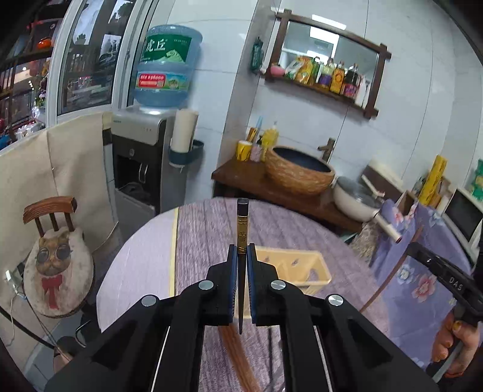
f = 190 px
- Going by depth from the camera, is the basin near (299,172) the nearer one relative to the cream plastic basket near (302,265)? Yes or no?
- no
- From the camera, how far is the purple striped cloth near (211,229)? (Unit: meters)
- 0.540 meters
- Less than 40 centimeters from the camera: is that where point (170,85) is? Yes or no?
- no
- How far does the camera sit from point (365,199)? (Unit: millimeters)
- 740 millimeters
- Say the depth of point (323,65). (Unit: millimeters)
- 788 millimeters
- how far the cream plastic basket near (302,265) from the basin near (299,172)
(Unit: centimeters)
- 53.7 centimeters
